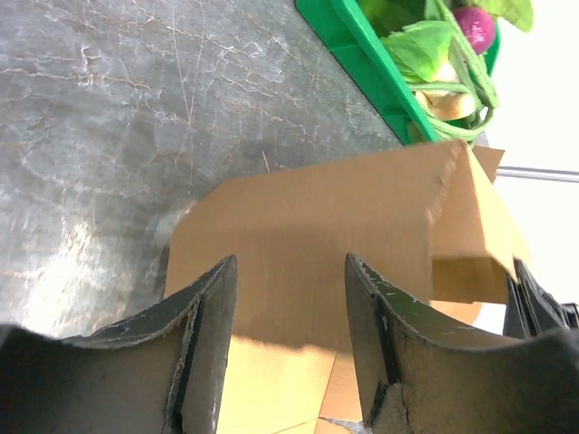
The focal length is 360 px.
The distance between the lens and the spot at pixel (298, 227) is 18.6 centimeters.
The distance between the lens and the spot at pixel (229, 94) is 27.6 centimeters.
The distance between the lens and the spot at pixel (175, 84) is 24.3 centimeters.
